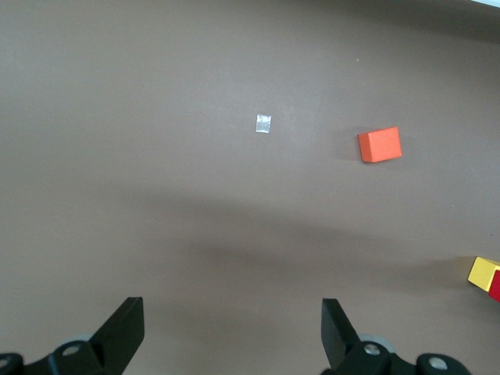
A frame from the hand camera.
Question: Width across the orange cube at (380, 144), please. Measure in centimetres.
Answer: 6.8cm

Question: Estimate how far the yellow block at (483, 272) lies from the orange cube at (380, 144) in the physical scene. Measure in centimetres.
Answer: 30.8cm

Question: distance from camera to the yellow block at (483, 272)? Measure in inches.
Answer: 21.2in

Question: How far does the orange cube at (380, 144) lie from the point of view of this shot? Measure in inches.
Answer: 19.3in

